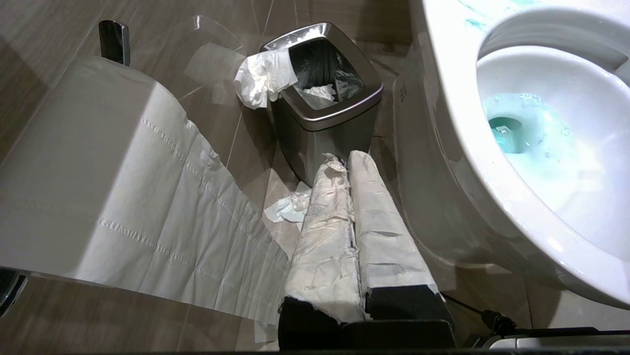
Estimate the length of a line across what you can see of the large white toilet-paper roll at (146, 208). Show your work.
Actual span ≈ 10.6 cm
Opposite edges: (128, 289), (172, 93)
Span in the image = √((172 − 128)² + (289 − 93)²) = 201 px
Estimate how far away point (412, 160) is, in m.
0.78
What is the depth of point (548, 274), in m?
0.34
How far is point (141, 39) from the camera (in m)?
0.30
